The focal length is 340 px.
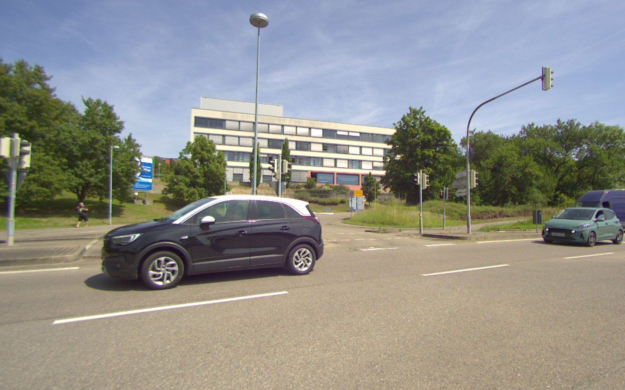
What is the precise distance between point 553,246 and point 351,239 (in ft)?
23.6

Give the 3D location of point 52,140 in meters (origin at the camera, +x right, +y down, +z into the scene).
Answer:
(-22.40, -4.51, 30.25)

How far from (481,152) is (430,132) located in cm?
681

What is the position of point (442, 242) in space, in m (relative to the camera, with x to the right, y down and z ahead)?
(4.78, 1.70, 12.40)

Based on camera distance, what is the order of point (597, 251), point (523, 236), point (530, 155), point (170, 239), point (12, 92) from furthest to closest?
1. point (530, 155)
2. point (12, 92)
3. point (523, 236)
4. point (597, 251)
5. point (170, 239)

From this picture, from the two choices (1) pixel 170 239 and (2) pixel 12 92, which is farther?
(2) pixel 12 92

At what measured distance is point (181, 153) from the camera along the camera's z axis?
1854 inches

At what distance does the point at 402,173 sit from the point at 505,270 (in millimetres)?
35475

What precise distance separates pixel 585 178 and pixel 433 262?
1940 inches

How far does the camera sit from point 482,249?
425 inches

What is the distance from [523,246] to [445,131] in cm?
3253

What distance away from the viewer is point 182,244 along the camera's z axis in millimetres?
5834

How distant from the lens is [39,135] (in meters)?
32.0

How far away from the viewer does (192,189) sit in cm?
4419

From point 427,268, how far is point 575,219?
372 inches

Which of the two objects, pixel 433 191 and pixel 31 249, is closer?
pixel 31 249

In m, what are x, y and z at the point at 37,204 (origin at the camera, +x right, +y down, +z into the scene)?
(-25.92, 0.87, 33.04)

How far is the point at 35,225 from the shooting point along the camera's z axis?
23162mm

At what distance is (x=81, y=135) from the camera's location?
30.2 metres

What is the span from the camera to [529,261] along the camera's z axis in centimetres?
856

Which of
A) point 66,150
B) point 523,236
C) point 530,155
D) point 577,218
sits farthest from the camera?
point 530,155

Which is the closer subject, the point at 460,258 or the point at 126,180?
the point at 460,258

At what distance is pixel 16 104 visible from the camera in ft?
92.0
